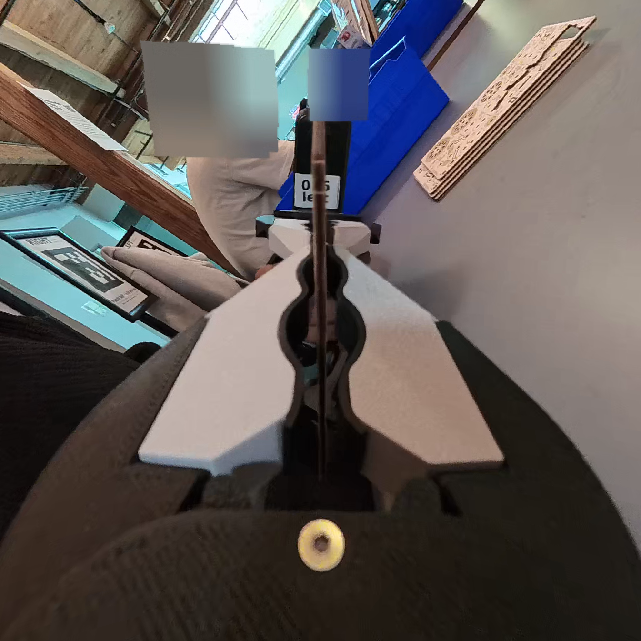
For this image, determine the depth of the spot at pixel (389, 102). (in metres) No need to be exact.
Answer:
The spot at pixel (389, 102) sits about 0.48 metres away.
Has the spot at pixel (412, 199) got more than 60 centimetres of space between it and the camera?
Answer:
No.
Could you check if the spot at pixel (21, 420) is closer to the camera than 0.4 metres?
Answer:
Yes.
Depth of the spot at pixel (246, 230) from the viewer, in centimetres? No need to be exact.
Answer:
The depth is 119 centimetres.
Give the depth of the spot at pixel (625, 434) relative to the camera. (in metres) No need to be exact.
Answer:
Its depth is about 0.13 metres.
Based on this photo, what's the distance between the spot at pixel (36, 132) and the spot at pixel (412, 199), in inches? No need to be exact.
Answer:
Somewhere around 79 inches.
